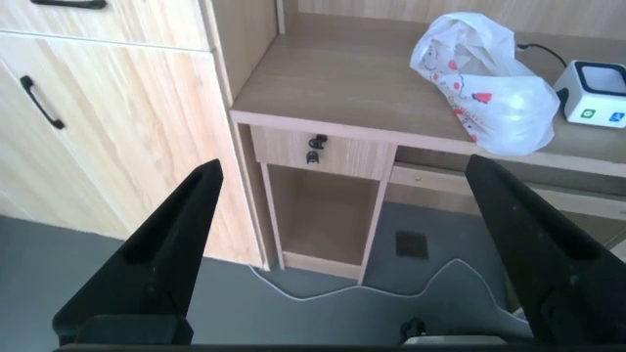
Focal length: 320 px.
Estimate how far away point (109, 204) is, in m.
0.92
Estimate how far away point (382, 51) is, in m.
0.72
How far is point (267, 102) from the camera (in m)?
0.60
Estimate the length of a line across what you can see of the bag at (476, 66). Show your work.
Real span ≈ 31.0 cm
Edges: (436, 19), (544, 146)
Span in pixels = √((544 − 436)² + (146 − 19)²) = 167 px
